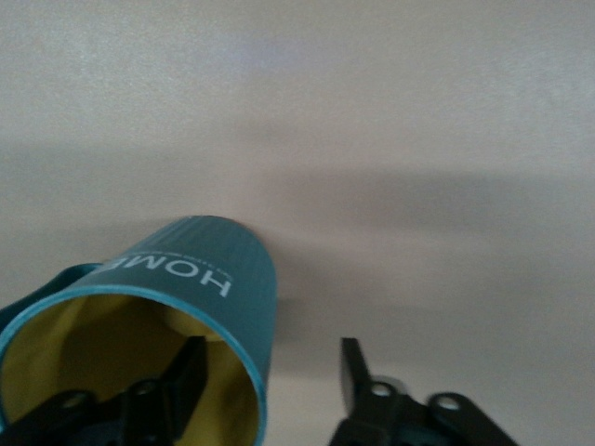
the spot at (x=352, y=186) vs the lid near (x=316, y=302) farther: lid not visible
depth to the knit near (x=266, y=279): not visible
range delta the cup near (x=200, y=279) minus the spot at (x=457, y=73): -5.3cm
